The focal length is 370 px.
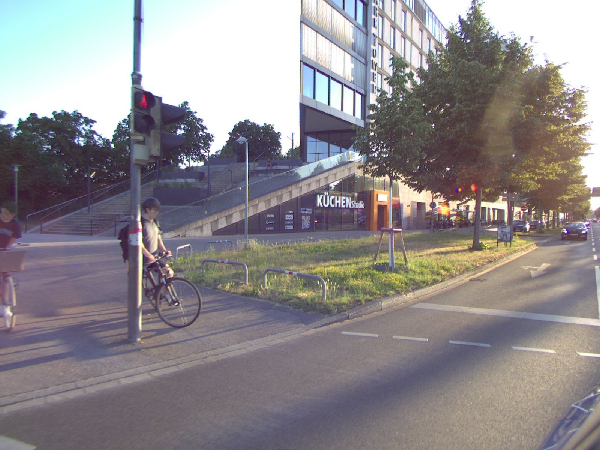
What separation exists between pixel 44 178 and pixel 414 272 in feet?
129

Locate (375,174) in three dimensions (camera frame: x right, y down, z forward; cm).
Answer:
(204, -131, 1026)

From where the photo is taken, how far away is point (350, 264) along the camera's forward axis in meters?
10.7

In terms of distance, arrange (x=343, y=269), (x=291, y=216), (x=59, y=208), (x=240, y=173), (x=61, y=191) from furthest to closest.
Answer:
(x=61, y=191) → (x=59, y=208) → (x=240, y=173) → (x=291, y=216) → (x=343, y=269)

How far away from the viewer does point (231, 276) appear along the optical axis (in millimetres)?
8574

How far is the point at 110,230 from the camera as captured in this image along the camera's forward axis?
22018mm

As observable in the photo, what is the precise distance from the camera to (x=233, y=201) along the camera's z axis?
2539 centimetres

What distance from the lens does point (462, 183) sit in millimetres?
17115

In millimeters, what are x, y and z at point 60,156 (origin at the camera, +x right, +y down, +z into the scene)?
(-27121, -7455, 40884)

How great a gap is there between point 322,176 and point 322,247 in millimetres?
16836

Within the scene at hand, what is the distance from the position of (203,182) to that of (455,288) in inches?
959

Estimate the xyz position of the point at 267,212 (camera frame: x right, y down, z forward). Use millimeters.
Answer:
(-2357, -898, 26618)

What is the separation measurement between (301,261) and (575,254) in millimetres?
14501

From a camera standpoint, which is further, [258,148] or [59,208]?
[258,148]

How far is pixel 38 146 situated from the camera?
3594 cm

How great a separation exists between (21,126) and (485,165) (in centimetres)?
4309

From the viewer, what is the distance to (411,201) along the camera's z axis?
46.1m

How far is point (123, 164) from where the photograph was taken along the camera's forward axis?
1820 inches

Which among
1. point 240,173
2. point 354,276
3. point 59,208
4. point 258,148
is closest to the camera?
point 354,276

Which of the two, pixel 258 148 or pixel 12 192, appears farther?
pixel 258 148

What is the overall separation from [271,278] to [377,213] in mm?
30892

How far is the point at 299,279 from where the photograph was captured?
806 cm

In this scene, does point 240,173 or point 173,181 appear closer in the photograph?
point 173,181
